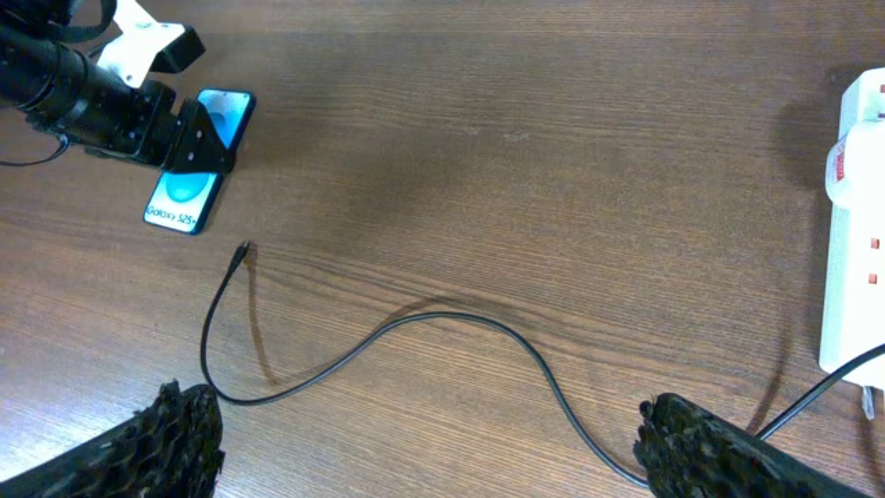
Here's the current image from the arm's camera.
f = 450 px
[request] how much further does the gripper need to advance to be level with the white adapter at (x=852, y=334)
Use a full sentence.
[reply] The approach depth from the fingertips to the white adapter at (x=852, y=334) is about 14.8 cm.
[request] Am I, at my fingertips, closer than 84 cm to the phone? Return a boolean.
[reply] true
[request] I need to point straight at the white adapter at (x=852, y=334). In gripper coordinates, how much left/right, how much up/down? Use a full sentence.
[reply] The sideways and vertical offset from the gripper's axis to the white adapter at (x=852, y=334) is 24.3 cm to the right and 8.4 cm down.
